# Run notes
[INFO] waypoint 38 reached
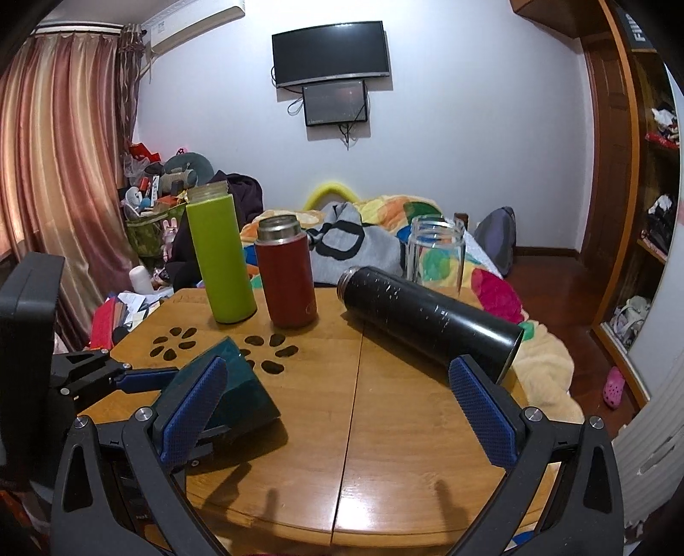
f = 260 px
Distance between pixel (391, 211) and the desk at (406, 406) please Around 33.7 inches, point to point.
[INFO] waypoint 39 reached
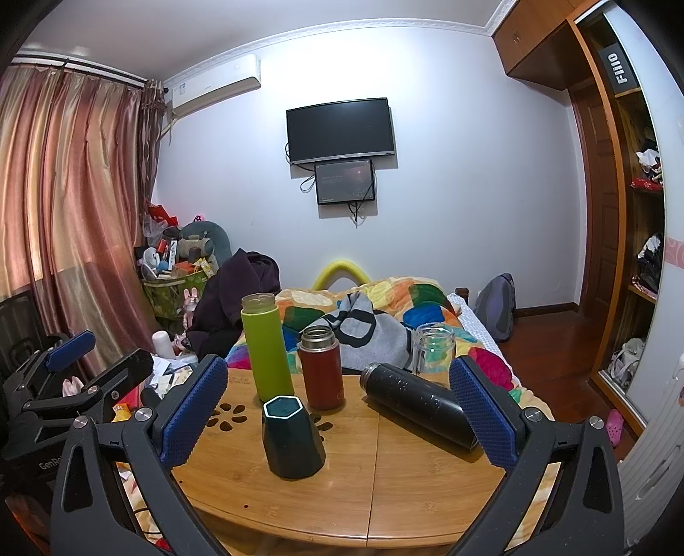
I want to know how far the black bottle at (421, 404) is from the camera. Close to 12.1 inches.
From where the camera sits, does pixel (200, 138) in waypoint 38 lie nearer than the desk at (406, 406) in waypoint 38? no
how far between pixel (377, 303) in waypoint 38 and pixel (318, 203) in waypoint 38 Looks like 65.7 inches.
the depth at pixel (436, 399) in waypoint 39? The depth is 11.8 inches.
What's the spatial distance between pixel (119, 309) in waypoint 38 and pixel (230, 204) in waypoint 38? Straight line: 29.9 inches.
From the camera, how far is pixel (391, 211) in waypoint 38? I'd say 37.5 inches.
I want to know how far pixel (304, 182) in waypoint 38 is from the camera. Approximately 69.7 inches.
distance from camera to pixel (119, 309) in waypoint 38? Somewhere near 27.1 inches.
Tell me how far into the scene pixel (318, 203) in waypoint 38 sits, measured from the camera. Around 71.6 inches.
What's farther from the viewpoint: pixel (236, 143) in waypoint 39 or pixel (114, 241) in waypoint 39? Pixel (236, 143) in waypoint 39, I'd say.
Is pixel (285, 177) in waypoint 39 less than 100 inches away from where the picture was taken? yes
